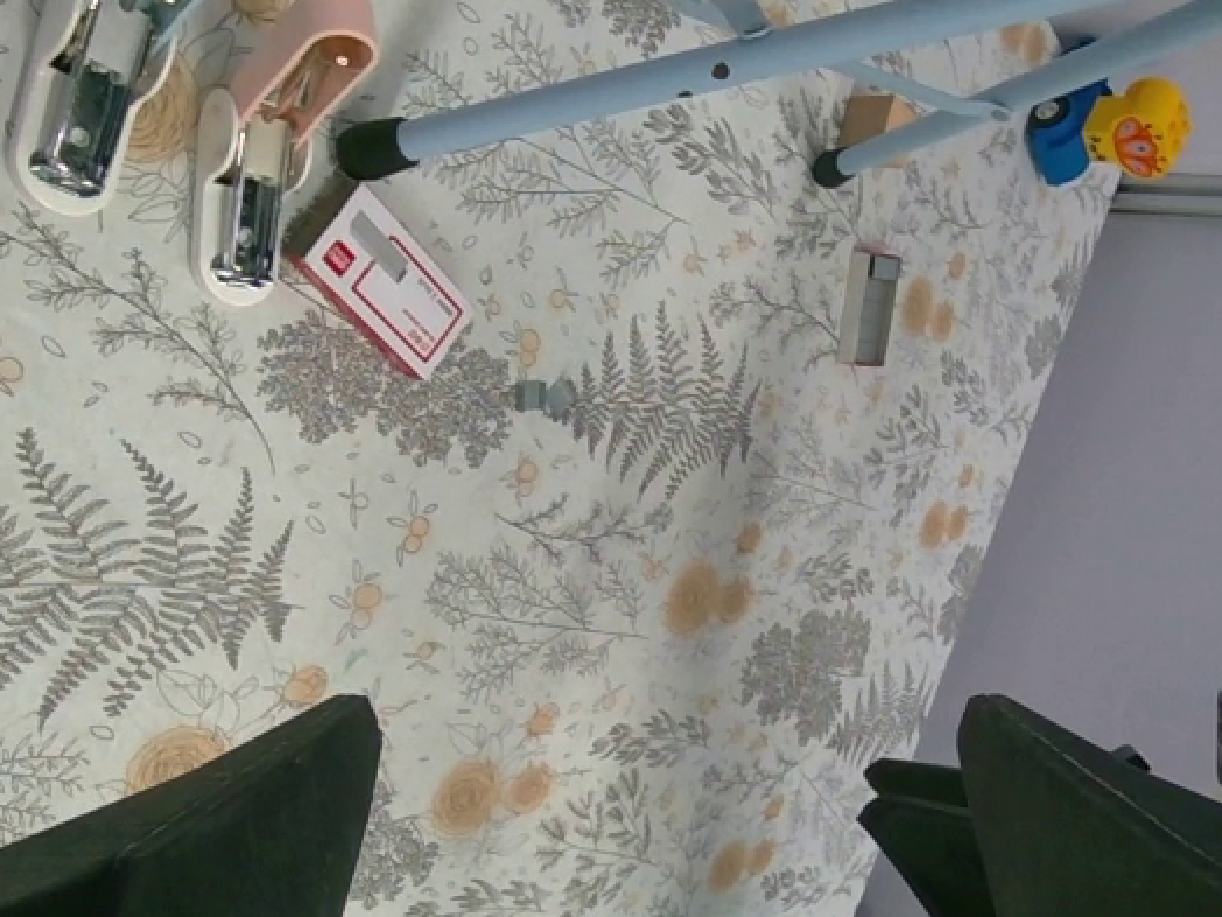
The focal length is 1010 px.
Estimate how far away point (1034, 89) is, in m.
0.40
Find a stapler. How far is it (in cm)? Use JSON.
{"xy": [302, 71], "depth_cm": 30.0}
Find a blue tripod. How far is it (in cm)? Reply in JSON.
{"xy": [383, 145], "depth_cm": 34.8}
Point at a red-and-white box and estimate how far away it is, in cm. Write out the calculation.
Position in the image: (357, 255)
Edge pixels: (327, 222), (451, 346)
Apparent size = √((451 − 327)² + (346 − 222)²) = 175 px
Physical size ≈ 6.5 cm
Depth = focal length × physical size / apparent size = 1010 × 6.5 / 175 = 37.5 cm
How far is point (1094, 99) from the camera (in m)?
0.71
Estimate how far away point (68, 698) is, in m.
0.34
